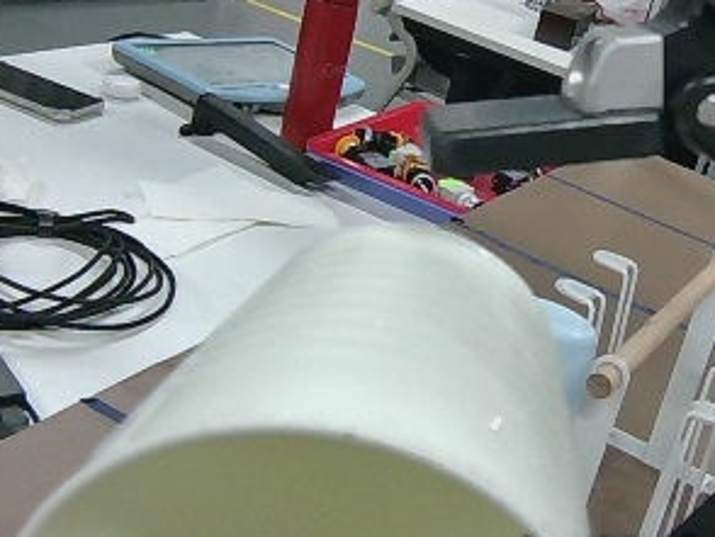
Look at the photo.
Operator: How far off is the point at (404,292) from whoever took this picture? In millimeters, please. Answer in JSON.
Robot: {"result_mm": 171}
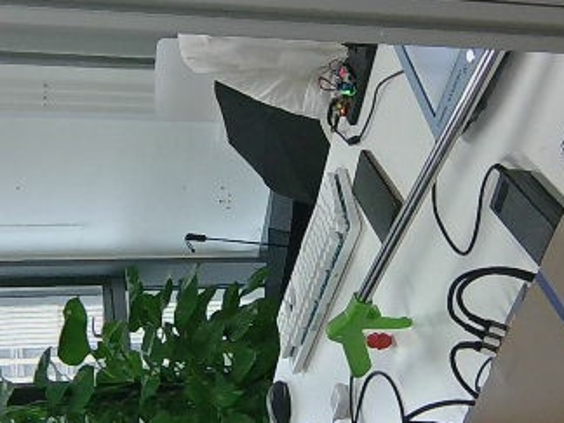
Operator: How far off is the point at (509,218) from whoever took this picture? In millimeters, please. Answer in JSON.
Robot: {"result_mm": 795}
